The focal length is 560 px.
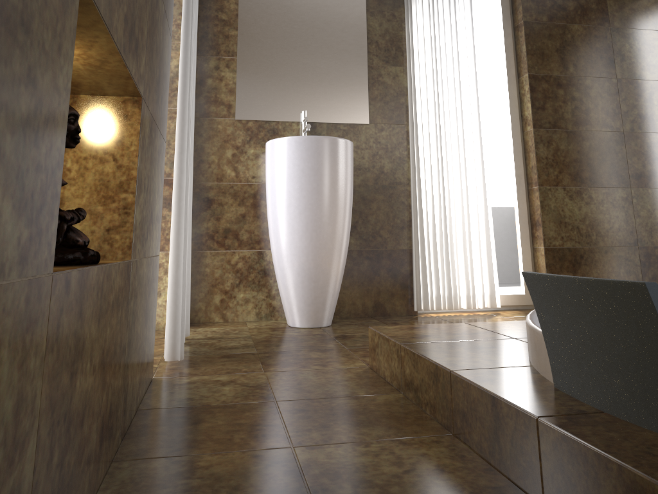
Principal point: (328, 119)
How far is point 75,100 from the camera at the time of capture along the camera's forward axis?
1.22 m

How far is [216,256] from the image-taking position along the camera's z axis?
2.92 m

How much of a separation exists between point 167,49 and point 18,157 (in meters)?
1.31

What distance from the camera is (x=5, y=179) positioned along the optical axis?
18.4 inches

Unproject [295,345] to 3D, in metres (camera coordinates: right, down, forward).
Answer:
(-0.13, 0.88, 2.17)

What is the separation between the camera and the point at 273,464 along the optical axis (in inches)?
39.4

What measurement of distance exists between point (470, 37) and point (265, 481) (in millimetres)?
2927

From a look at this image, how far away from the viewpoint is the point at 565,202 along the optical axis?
133 inches

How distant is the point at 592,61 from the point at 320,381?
114 inches

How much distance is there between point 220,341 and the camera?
7.45 ft

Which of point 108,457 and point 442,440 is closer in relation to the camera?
point 108,457

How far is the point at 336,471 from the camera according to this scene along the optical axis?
967mm

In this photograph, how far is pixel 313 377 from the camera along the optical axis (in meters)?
1.65

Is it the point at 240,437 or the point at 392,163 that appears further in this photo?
the point at 392,163

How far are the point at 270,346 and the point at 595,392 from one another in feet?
4.91

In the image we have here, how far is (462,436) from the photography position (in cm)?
111

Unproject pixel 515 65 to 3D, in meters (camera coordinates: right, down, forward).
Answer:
(1.22, -0.35, 3.65)

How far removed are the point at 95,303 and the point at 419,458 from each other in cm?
65

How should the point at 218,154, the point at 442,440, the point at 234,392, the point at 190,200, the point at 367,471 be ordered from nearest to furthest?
the point at 367,471 < the point at 442,440 < the point at 234,392 < the point at 190,200 < the point at 218,154

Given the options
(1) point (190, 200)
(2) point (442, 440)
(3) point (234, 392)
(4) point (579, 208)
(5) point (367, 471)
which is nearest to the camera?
(5) point (367, 471)

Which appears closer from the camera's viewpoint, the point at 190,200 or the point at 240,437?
the point at 240,437

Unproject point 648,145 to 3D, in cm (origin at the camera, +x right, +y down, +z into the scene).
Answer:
(205, 17, 357)

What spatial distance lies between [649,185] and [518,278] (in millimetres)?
2721
